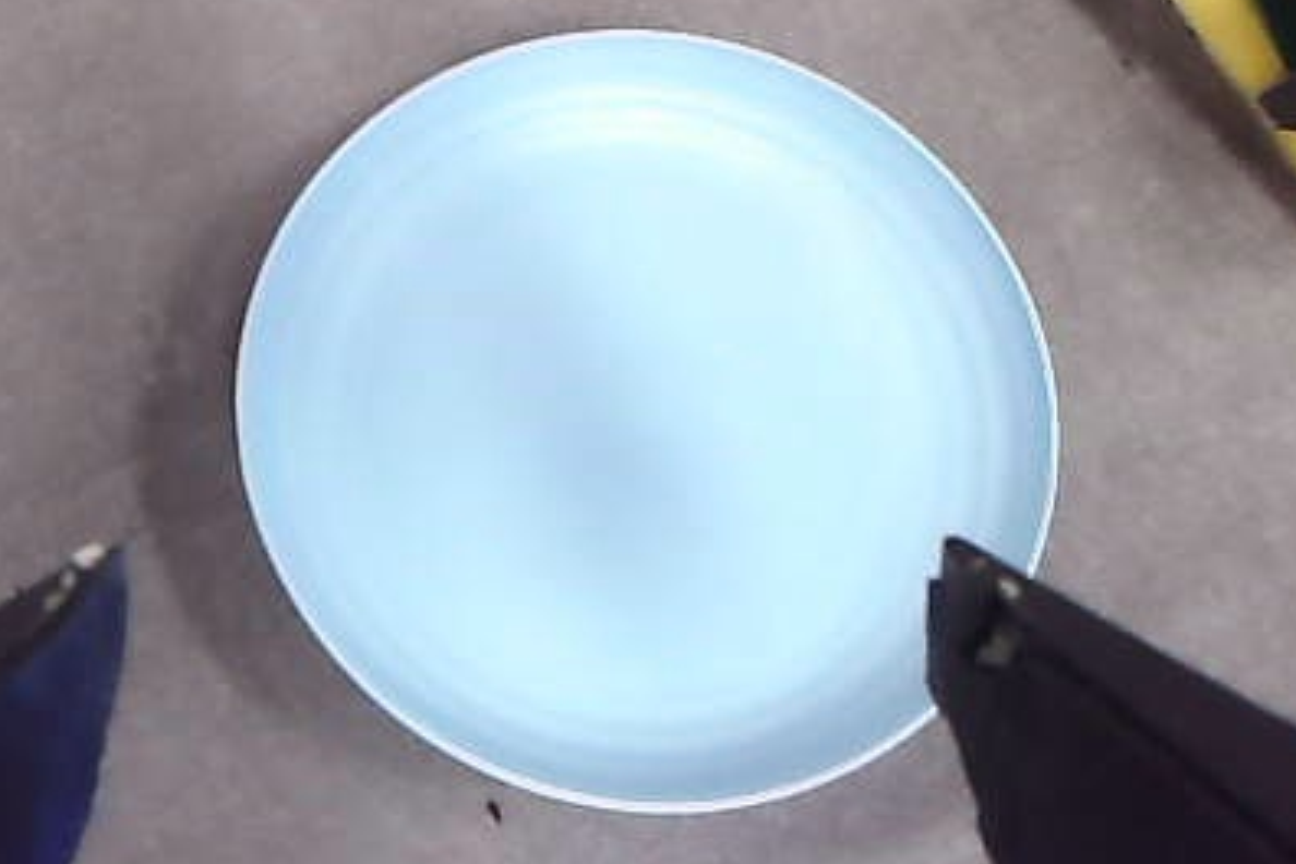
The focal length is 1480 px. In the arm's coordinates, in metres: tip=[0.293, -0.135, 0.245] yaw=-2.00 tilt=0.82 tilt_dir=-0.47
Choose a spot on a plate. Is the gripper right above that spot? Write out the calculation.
Plate: pixel (643, 420)
Going straight down, the gripper lands at: (488, 860)
Offset right in the picture ≈ 0.038 m
Offset up in the picture ≈ 0.104 m
Picture right, in the arm's axes = (cos(yaw), sin(yaw)) = (cos(-2.00), sin(-2.00)) = (-0.416, -0.909)
Picture up, in the arm's axes = (-sin(yaw), cos(yaw)) = (0.909, -0.416)
Move = offset right × picture right + offset up × picture up = 0.038 × (-0.416, -0.909) + 0.104 × (0.909, -0.416) = (0.079, -0.078) m
Target = tip + move = (0.293, -0.135) + (0.079, -0.078) = (0.372, -0.213) m
Distance to move = √(0.079² + (-0.078)²) = 0.111 m
Lined up (within 0.02 m)? 0.111 ≥ 0.02, so no
